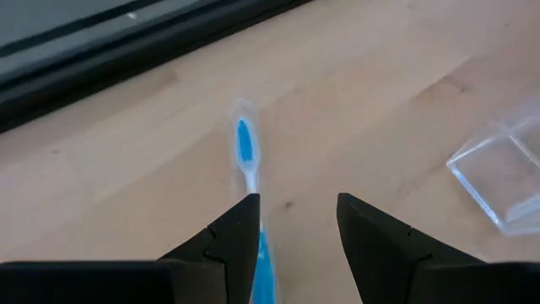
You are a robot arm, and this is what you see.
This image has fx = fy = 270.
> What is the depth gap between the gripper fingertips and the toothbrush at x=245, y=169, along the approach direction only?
4.4 cm
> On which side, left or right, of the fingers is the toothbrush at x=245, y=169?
left
